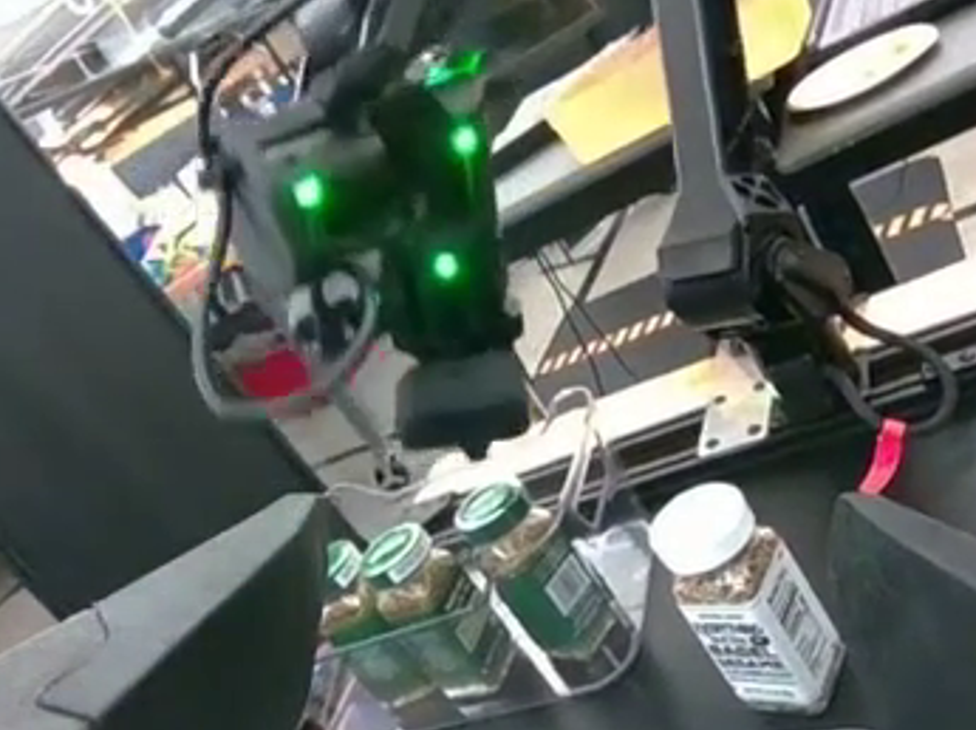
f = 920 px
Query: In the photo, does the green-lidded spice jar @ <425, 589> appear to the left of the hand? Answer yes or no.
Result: yes
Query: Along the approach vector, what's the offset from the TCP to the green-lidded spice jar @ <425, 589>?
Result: approximately 14.4 in
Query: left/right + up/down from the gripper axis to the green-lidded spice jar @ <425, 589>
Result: left: 2.2 in / down: 9.8 in
